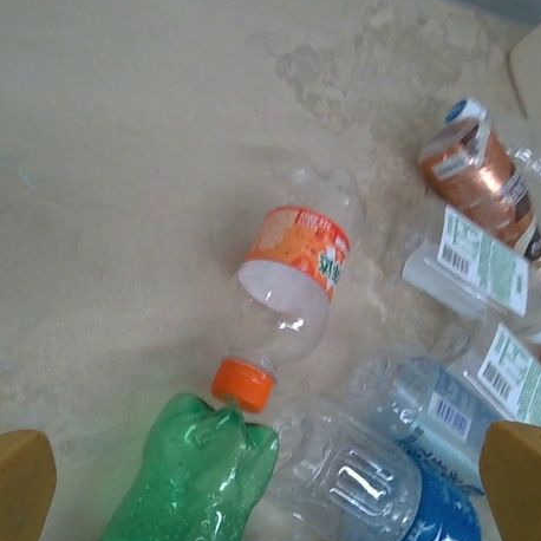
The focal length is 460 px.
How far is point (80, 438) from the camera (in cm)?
23.1
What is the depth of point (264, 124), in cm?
34.9
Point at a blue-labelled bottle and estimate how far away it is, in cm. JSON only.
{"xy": [405, 510], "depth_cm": 23.3}
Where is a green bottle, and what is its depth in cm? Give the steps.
Pixel: (187, 481)
Opposite edges: (137, 473), (246, 523)
Span in pixels = sqrt((246 - 137)^2 + (523 - 473)^2) = 120 px
True span ≈ 5.4 cm
Depth = focal length * true span / span in pixels = 460 * 5.4 / 120 = 20.7 cm
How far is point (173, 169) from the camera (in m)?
0.303
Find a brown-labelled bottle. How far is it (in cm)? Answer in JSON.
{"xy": [482, 181], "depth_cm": 36.8}
